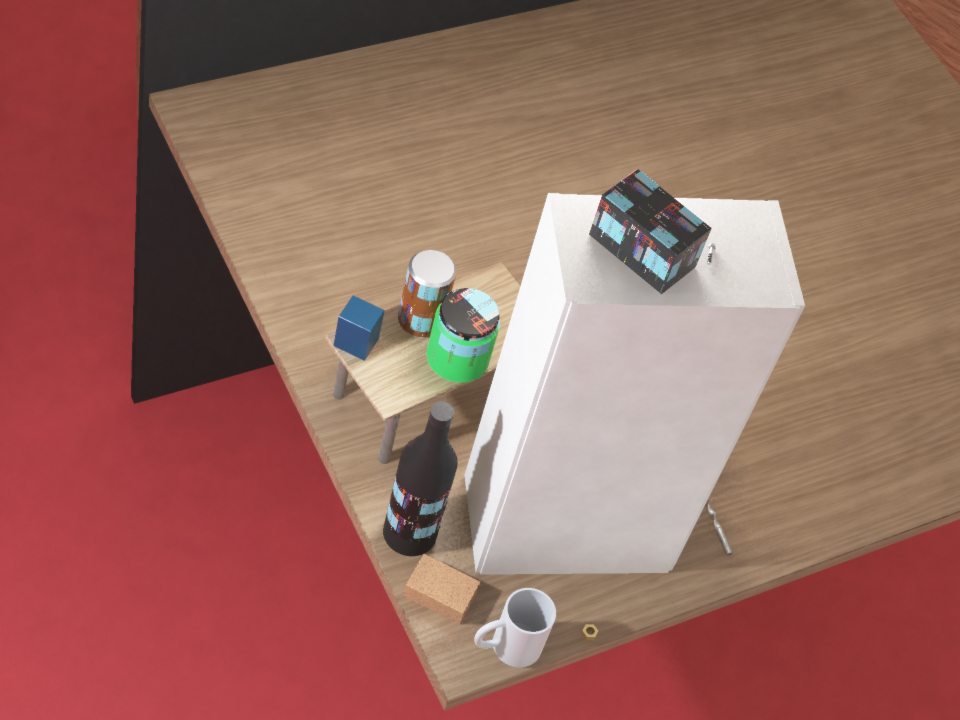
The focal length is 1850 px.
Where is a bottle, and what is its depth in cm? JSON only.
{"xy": [422, 486], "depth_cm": 241.2}
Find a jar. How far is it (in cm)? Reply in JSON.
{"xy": [463, 335], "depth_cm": 247.5}
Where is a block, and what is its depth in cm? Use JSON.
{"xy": [358, 327], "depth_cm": 250.7}
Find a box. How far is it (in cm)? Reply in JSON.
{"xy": [441, 588], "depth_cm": 249.8}
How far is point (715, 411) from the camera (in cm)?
227.9
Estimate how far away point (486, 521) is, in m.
2.489
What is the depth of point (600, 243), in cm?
212.5
